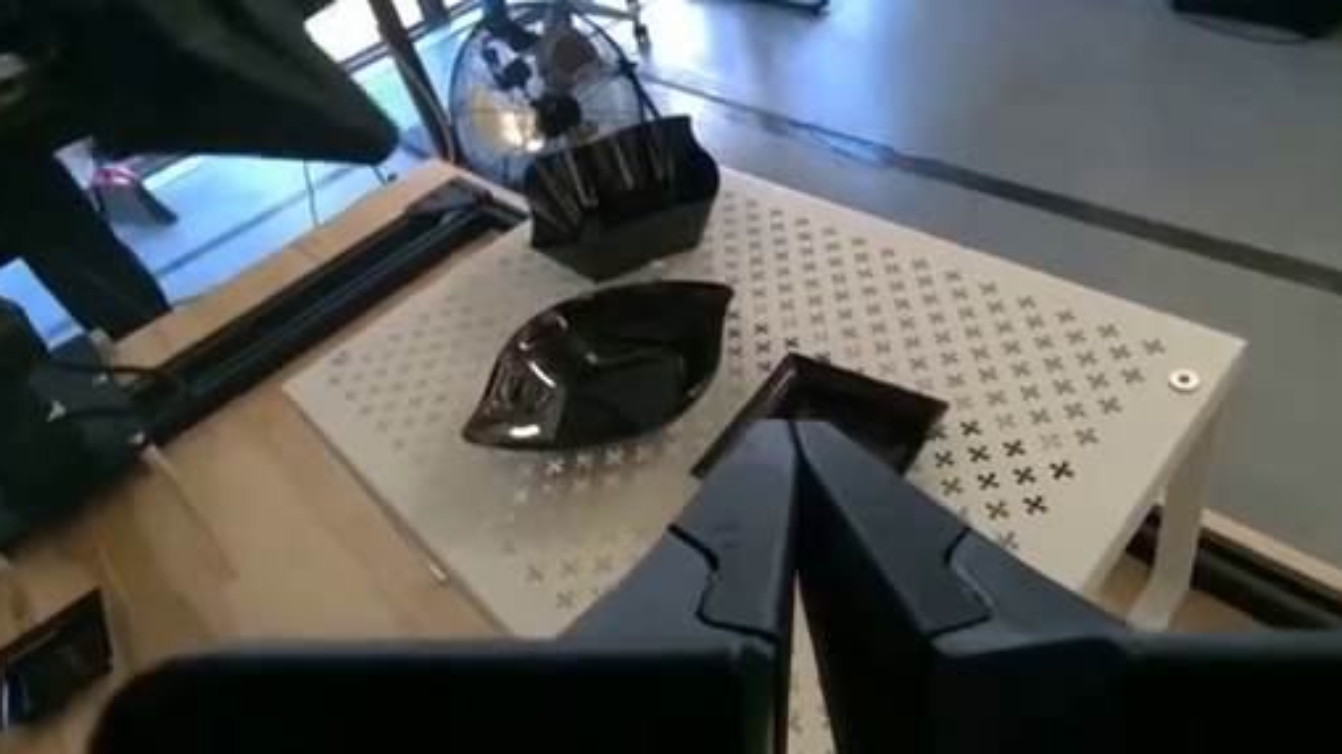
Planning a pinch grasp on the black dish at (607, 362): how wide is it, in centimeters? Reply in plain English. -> Side to side, the width of the black dish at (607, 362) is about 8.8 cm.
